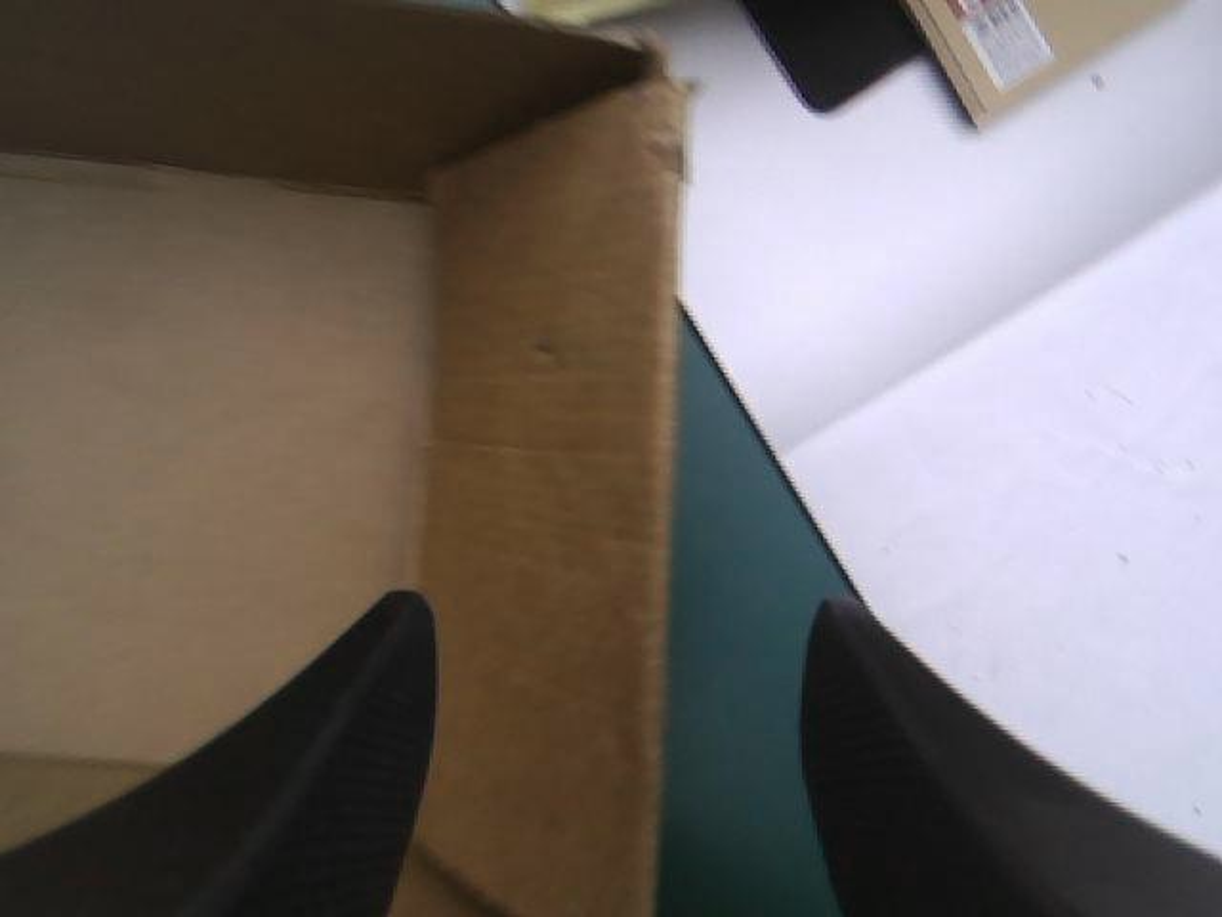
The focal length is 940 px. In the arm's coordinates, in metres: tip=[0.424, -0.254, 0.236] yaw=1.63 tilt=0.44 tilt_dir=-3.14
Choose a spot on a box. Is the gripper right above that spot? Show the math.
Box: pixel (337, 256)
Where the gripper would land: (602, 596)
Error right in the image ≈ -0.081 m
Error up in the image ≈ 0.091 m
Image right, in the arm's axes = (cos(yaw), sin(yaw)) = (cos(1.63), sin(1.63)) = (-0.059, 0.998)
Image up, in the arm's axes = (-sin(yaw), cos(yaw)) = (-0.998, -0.059)
Move = error right × image right + error up × image up = -0.081 × (-0.059, 0.998) + 0.091 × (-0.998, -0.059) = (-0.086, -0.086) m
Goal = tip + move = (0.424, -0.254) + (-0.086, -0.086) = (0.338, -0.340) m
Distance to move = √((-0.086)² + (-0.086)²) = 0.122 m
Lined up (within 0.02 m)? 0.122 ≥ 0.02, so no
